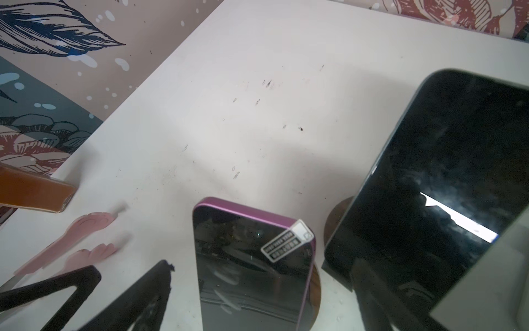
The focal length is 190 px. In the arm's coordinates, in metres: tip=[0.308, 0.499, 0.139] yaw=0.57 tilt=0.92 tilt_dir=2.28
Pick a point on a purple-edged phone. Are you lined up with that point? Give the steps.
Purple-edged phone: at (254, 293)
Going straight down, the gripper lands at: (264, 267)
Offset right in the image: about -0.010 m
Offset up in the image: about -0.014 m
Image right, in the arm's axes = (cos(yaw), sin(yaw)) = (cos(0.57), sin(0.57)) = (0.842, 0.540)
Image up, in the arm's axes = (-sin(yaw), cos(yaw)) = (-0.540, 0.842)
Move = offset right * image right + offset up * image up = -0.010 * (0.842, 0.540) + (-0.014) * (-0.540, 0.842) = (-0.001, -0.017) m
Goal = tip + move = (0.308, 0.499) + (-0.001, -0.017) = (0.307, 0.482) m
Length of the move = sqrt((-0.001)^2 + (-0.017)^2) = 0.017 m
Lined up (within 0.02 m)? 0.017 < 0.02, so yes
